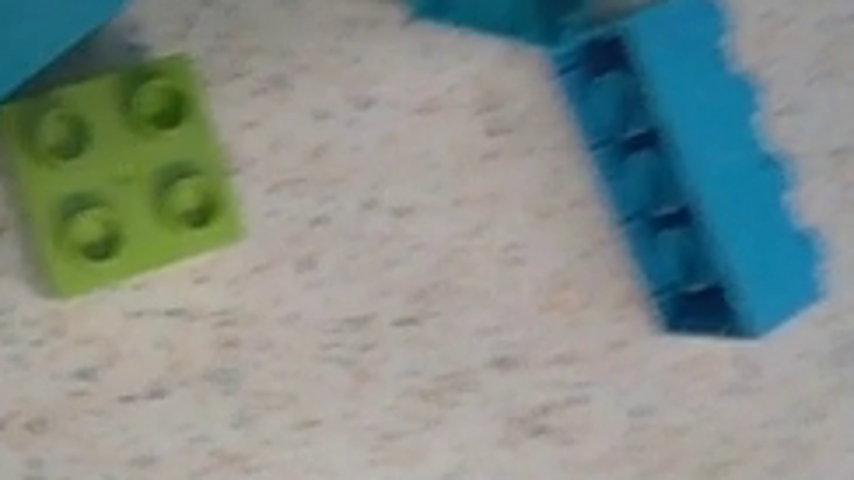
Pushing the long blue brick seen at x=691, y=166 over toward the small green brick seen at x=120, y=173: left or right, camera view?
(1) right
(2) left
2

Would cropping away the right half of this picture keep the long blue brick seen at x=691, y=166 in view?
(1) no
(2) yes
1

